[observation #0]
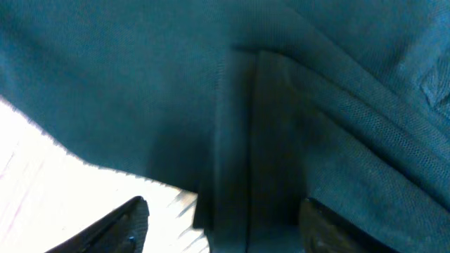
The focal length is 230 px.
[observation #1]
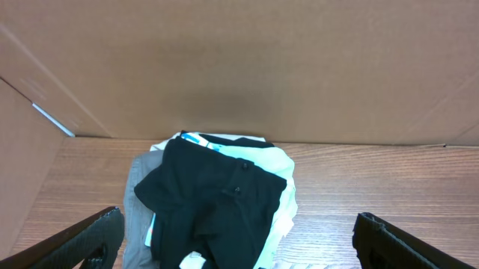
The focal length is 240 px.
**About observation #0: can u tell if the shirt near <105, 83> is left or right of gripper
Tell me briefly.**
The side of the gripper that the shirt near <105, 83> is on is the left.

